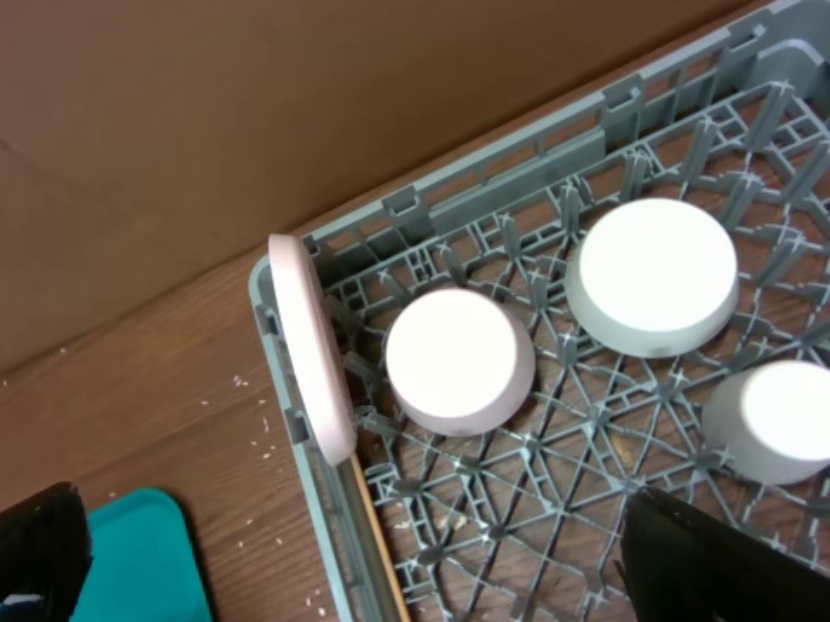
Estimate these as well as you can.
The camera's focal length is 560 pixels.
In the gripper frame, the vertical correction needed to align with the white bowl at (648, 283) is 7.1 centimetres down.
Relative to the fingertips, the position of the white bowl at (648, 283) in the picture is higher.
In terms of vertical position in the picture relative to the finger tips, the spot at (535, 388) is further up.
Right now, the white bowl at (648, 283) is 35.3 centimetres from the gripper tips.
